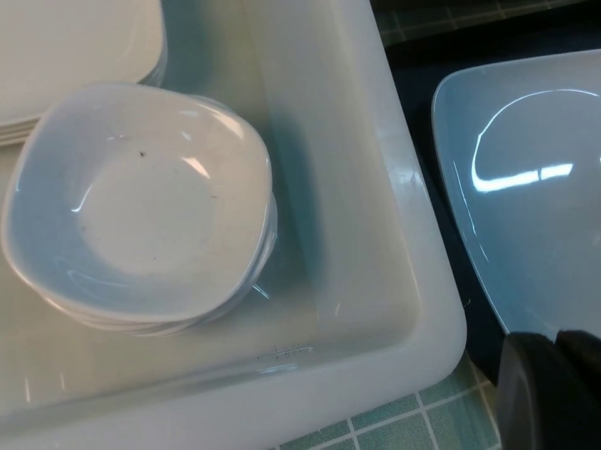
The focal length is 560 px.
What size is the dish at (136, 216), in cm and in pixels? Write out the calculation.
Real size ≈ 12.6 cm
Edge pixels: (13, 174), (266, 237)
Apparent size = √((266 − 13)² + (237 − 174)²) = 261 px
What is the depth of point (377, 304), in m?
0.28
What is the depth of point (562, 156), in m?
0.45
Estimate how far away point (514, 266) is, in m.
0.41
